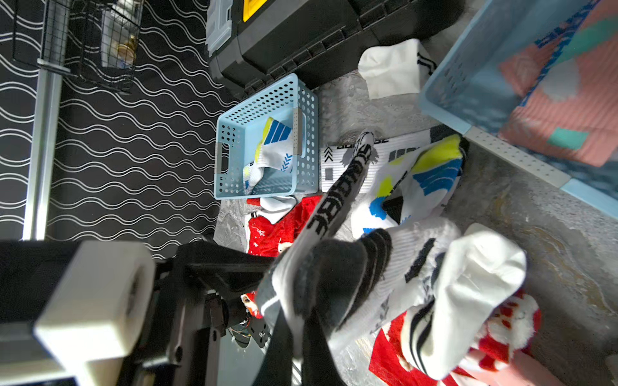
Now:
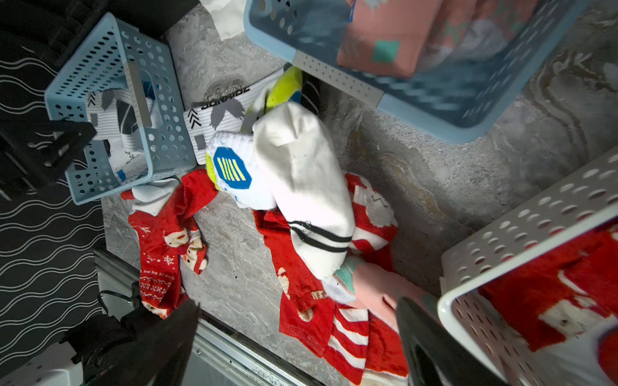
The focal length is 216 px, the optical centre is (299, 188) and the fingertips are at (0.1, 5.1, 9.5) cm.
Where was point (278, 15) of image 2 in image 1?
[443, 91]
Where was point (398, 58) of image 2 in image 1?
[584, 148]
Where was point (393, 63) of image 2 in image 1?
[577, 151]
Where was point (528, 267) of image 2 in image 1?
out of view
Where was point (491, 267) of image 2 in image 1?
out of view
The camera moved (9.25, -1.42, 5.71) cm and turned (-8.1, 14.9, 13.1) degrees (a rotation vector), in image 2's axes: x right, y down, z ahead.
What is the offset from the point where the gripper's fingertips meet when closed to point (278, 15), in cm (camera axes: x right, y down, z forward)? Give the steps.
Same point in image 1: (443, 91)
Lens distortion: small
Corrected for the turn = (443, 91) rotated by (8.1, -14.9, -13.1) degrees = (354, 42)
Parallax in x = 354 - 278 = 76 px
Pixels from centre = 354 - 299 = 55 px
Depth = (focal length * move right - pixels from centre * move ahead) / parallax = (216 * 9.25 - 55 * 5.71) / 76 = (1998 - 314.05) / 76 = 1683.95 / 76 = 22.2 cm
Right of the camera ≈ -2.1 cm
Down from the camera ≈ -16.6 cm
From the fingertips = (right, down, depth) - fingertips = (-2.1, -16.6, 22.2) - (0.1, 5.1, 9.5) = (-2.2, -21.7, 12.7) cm
Between the fingers? no
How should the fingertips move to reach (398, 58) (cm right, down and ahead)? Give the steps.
Same point in image 1: (584, 148)
Lens distortion: small
Corrected for the turn = (584, 148) rotated by (8.1, -14.9, -13.1) degrees = (462, 82)
Parallax in x = 462 - 398 = 64 px
Pixels from centre = 462 - 299 = 163 px
Depth = (focal length * move right - pixels from centre * move ahead) / parallax = (216 * 9.25 - 163 * 5.71) / 64 = (1998 - 930.73) / 64 = 1067.27 / 64 = 16.7 cm
Right of the camera ≈ 7.7 cm
Down from the camera ≈ -9.4 cm
From the fingertips = (right, down, depth) - fingertips = (7.7, -9.4, 16.7) - (0.1, 5.1, 9.5) = (7.6, -14.5, 7.2) cm
Between the fingers? no
